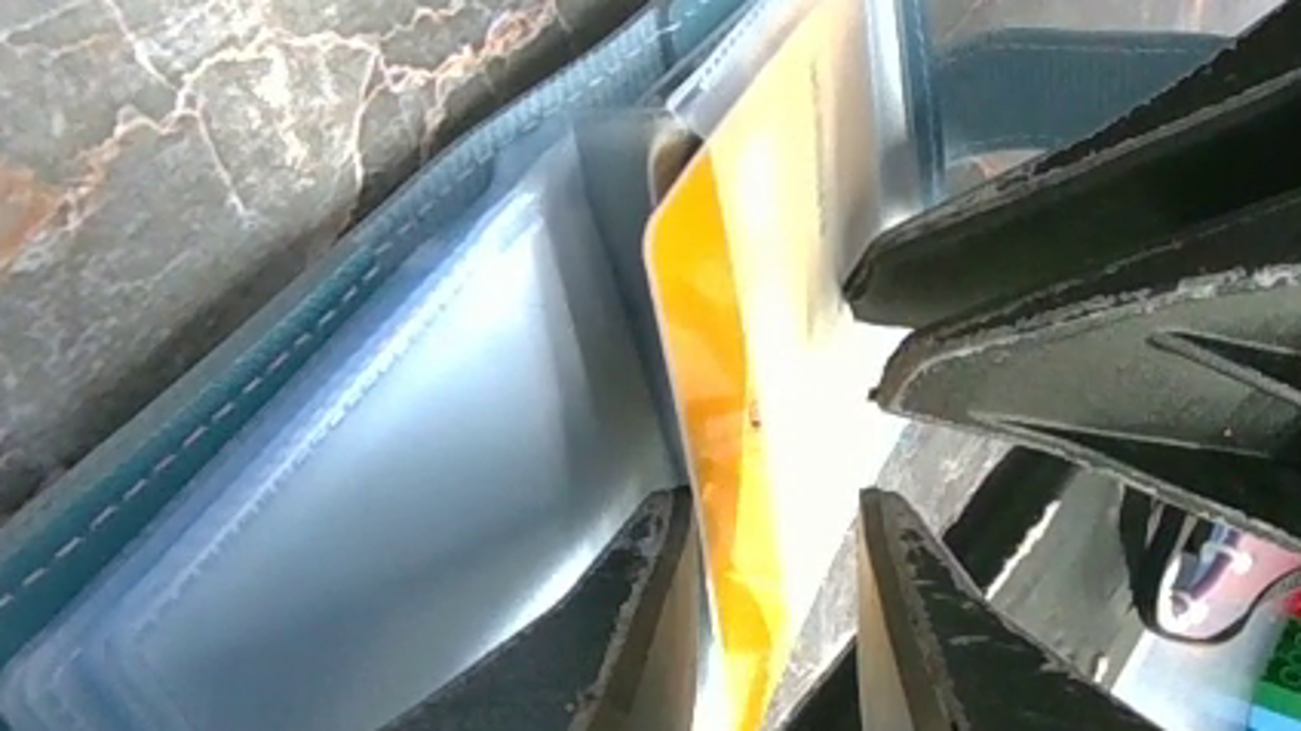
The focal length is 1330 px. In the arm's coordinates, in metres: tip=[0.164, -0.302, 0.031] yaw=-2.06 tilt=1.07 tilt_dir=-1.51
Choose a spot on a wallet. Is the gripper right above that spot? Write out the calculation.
Wallet: at (1020, 90)
Spot straight below the gripper: (630, 476)
Offset right in the picture ~ 0.092 m
Offset up in the picture ~ 0.031 m
Picture right, in the arm's axes = (cos(yaw), sin(yaw)) = (cos(-2.06), sin(-2.06)) = (-0.470, -0.883)
Picture up, in the arm's axes = (-sin(yaw), cos(yaw)) = (0.883, -0.470)
Move = offset right * picture right + offset up * picture up = 0.092 * (-0.470, -0.883) + 0.031 * (0.883, -0.470) = (-0.016, -0.096) m
Goal = tip + move = (0.164, -0.302) + (-0.016, -0.096) = (0.148, -0.398) m
Distance to move = sqrt((-0.016)**2 + (-0.096)**2) = 0.097 m
Lined up (within 0.02 m)? 0.097 >= 0.02, so no
